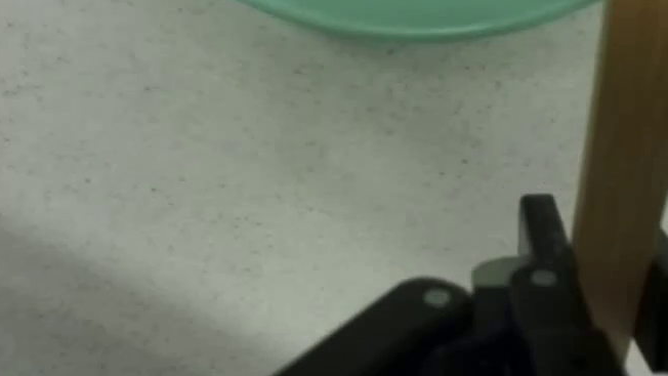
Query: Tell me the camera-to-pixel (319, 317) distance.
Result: about 38.6 cm
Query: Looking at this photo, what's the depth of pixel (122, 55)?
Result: about 30.1 cm
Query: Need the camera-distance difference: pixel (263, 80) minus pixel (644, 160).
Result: about 18.7 cm
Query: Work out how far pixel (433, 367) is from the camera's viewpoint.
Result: about 11.4 cm
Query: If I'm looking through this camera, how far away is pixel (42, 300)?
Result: about 40.3 cm
